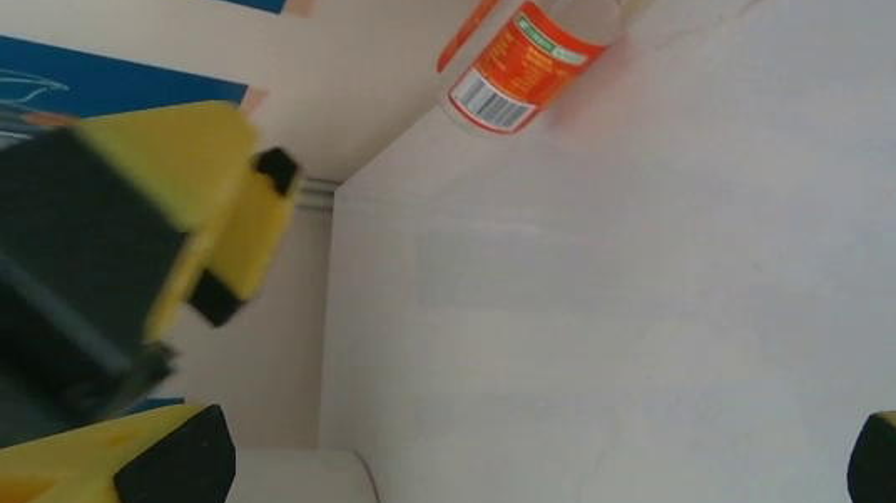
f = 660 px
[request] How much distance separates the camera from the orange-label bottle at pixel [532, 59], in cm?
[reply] 28.8 cm
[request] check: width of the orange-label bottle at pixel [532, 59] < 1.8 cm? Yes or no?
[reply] No
